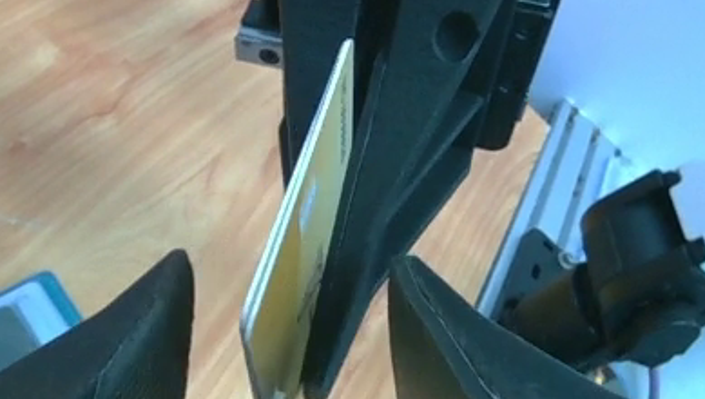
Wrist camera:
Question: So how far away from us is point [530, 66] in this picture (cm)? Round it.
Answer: 19 cm.

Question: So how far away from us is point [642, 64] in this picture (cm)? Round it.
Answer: 74 cm.

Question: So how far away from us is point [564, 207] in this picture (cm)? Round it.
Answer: 66 cm.

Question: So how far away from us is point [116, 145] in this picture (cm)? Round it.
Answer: 42 cm.

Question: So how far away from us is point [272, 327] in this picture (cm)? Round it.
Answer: 13 cm.

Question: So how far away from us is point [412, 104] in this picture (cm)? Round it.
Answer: 15 cm.

